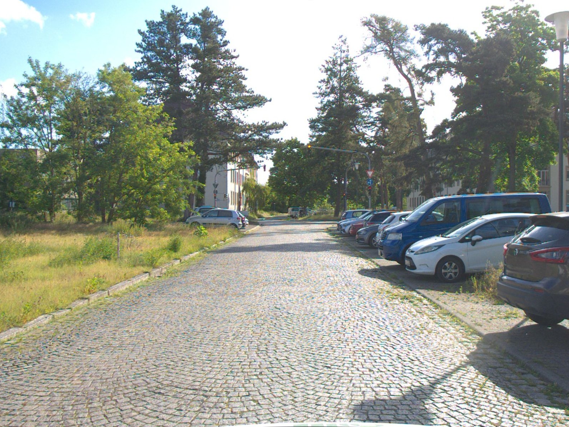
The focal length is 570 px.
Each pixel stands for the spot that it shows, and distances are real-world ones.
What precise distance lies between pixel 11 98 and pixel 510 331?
116 feet

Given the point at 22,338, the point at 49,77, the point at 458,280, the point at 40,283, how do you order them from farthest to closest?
the point at 49,77 → the point at 458,280 → the point at 40,283 → the point at 22,338

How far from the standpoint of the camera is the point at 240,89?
58535 millimetres

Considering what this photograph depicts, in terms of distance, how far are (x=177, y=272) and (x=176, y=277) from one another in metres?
1.39

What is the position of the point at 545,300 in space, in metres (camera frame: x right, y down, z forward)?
(3.07, 0.97, 6.65)

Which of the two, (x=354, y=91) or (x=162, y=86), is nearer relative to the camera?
(x=162, y=86)

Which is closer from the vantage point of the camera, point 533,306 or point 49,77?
point 533,306

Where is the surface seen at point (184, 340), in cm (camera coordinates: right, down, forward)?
(-119, 144, 691)

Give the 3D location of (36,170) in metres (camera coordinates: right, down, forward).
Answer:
(-14.78, -2.41, 34.88)

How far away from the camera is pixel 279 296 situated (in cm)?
1028

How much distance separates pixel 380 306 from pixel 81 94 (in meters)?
31.2

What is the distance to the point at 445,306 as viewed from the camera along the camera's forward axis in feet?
31.0

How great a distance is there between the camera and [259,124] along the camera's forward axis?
58.8 meters

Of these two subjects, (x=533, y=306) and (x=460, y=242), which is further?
(x=460, y=242)

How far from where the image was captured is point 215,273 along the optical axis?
14.3 m

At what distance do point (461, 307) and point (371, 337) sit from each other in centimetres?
343

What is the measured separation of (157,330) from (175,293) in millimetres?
3607

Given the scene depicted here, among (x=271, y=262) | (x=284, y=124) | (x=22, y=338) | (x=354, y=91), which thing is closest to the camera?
(x=22, y=338)

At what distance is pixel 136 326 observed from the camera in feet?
25.8

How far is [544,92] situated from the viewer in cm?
4817

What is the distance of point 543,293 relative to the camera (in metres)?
6.80

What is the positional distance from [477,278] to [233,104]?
5104 centimetres

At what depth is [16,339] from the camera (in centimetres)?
741
